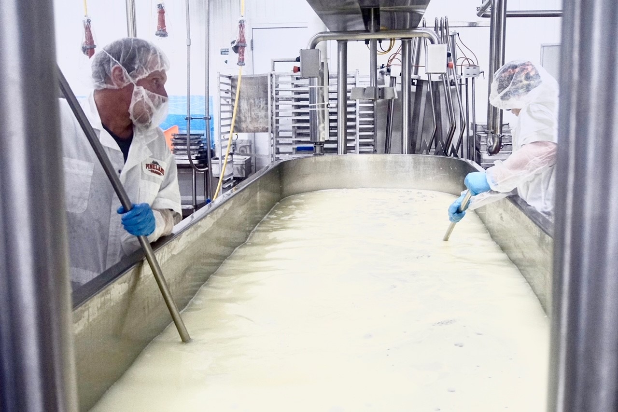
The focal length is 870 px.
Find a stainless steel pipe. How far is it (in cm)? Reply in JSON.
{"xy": [122, 202], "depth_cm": 307.0}
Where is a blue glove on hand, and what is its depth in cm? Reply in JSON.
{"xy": [138, 220], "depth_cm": 315.1}
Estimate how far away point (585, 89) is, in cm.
191.7
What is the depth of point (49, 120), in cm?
196.2
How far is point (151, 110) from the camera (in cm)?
354.3
